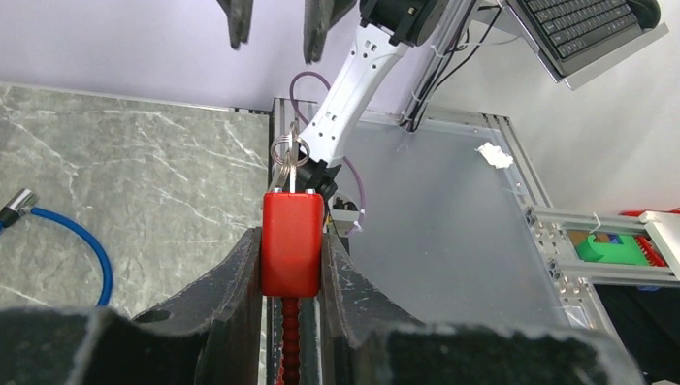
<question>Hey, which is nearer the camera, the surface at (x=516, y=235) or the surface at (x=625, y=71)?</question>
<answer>The surface at (x=516, y=235)</answer>
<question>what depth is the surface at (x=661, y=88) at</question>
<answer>109.6 centimeters</answer>
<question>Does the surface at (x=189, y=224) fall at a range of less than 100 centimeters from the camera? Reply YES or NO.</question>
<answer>YES</answer>
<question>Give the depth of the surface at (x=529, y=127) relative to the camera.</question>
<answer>116.1 centimeters</answer>
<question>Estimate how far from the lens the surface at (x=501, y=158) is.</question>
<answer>94.5 centimeters</answer>
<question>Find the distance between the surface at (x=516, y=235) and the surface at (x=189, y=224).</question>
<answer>60.3 centimeters</answer>
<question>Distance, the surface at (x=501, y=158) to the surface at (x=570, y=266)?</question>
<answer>27.2 centimeters</answer>
